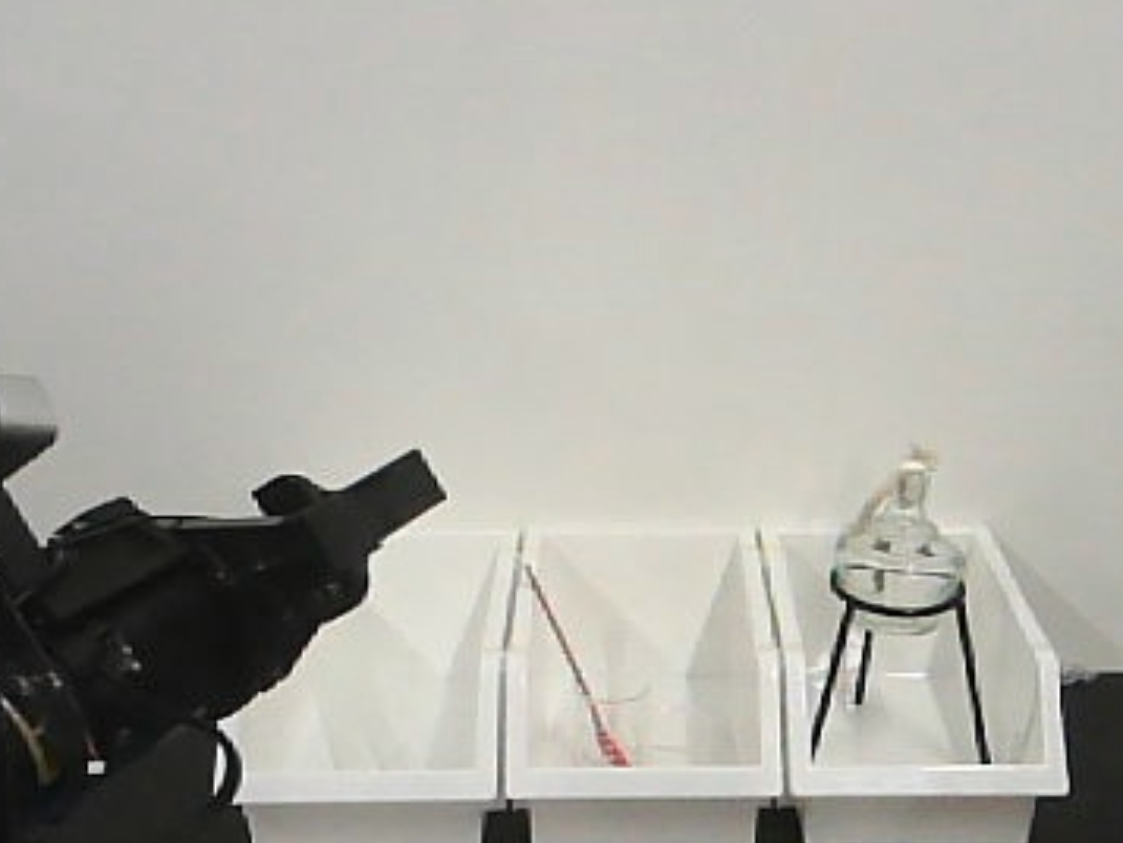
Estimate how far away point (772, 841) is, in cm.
88.9
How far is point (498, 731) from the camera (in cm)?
85.7
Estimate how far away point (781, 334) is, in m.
0.98
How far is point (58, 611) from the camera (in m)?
0.42
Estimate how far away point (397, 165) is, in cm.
94.0
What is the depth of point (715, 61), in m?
0.92
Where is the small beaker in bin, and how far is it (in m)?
(627, 706), 1.020 m
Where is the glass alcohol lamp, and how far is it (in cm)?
(901, 574), 93.6 cm
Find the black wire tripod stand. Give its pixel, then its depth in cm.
(954, 608), 99.7 cm
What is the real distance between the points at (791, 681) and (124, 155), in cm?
51.2
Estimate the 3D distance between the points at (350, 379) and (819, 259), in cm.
30.6
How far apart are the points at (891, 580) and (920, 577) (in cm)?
1.7
